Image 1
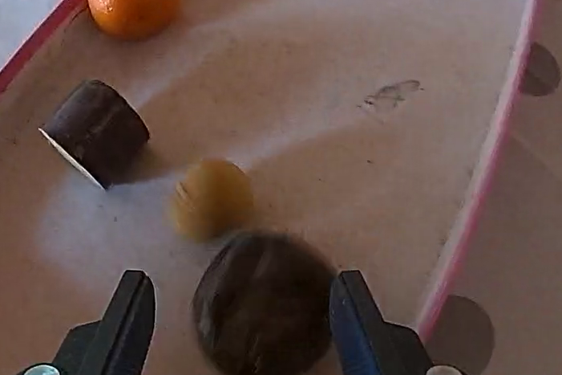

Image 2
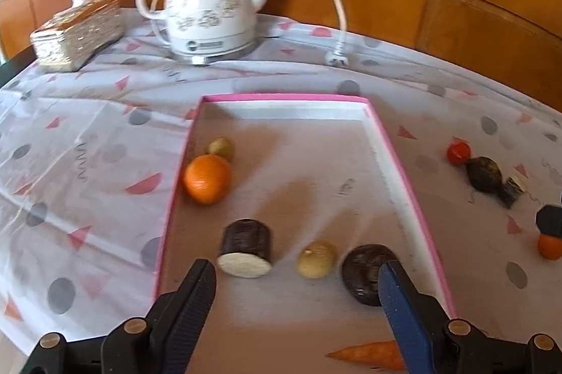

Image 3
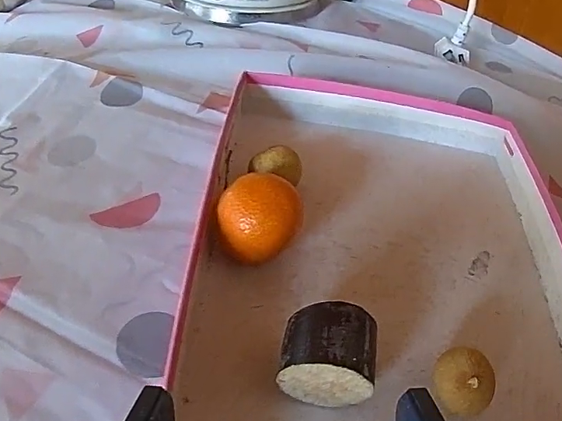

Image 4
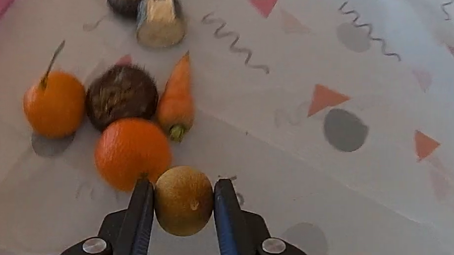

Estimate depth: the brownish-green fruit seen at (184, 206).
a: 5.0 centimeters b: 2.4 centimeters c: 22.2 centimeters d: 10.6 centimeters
d: 10.6 centimeters
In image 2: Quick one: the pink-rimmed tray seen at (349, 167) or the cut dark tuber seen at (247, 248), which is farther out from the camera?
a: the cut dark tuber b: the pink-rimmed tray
b: the pink-rimmed tray
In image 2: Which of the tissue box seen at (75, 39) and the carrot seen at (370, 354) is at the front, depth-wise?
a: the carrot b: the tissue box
a: the carrot
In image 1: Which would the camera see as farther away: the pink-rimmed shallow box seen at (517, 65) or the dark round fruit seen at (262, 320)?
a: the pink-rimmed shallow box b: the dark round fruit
a: the pink-rimmed shallow box
